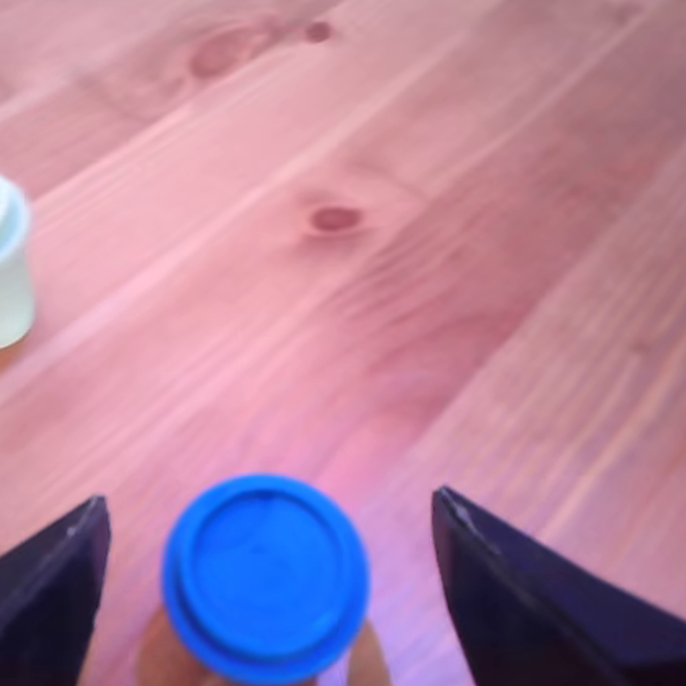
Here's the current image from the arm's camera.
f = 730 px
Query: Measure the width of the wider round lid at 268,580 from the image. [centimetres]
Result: Approx. 3.5 centimeters
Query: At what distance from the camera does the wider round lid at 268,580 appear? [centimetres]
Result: Approx. 12.6 centimeters
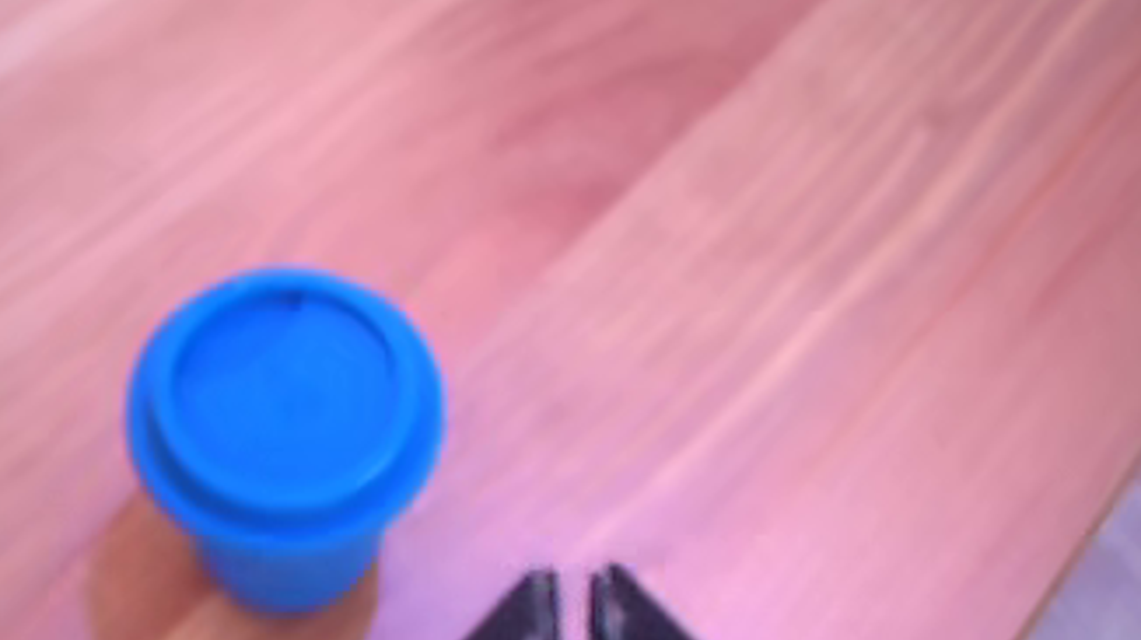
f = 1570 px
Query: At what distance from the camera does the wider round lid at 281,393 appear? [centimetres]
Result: Approx. 18.1 centimeters
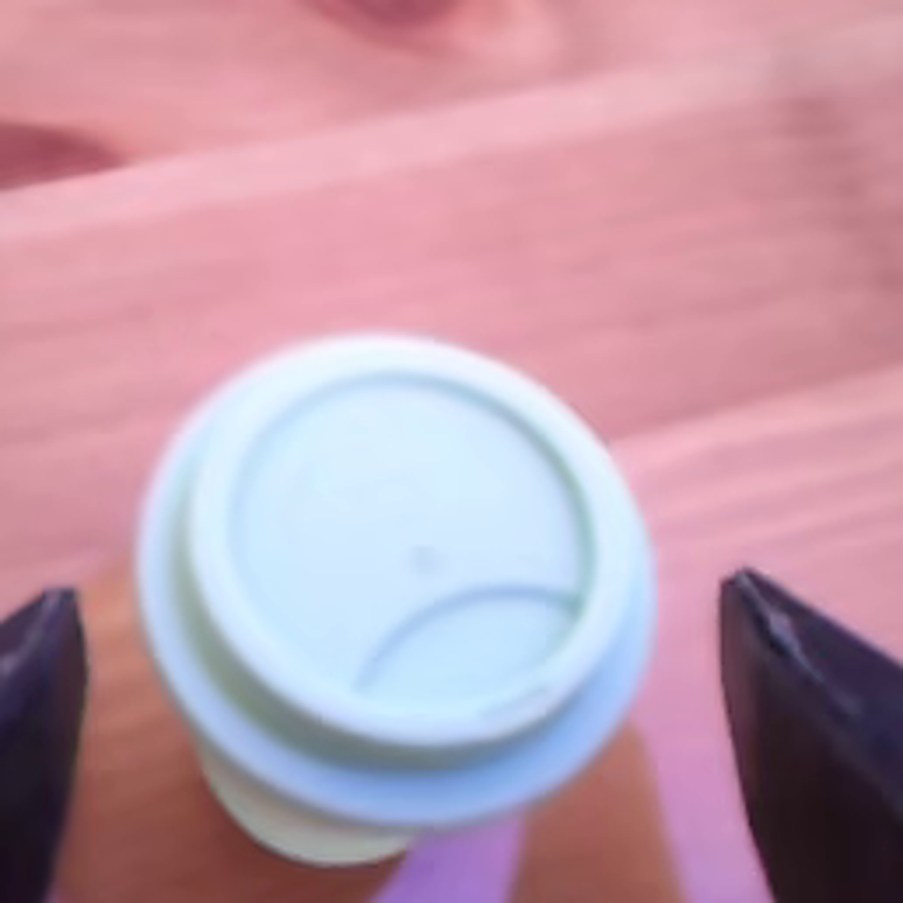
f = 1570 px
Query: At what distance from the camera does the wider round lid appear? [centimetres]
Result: Approx. 10.6 centimeters
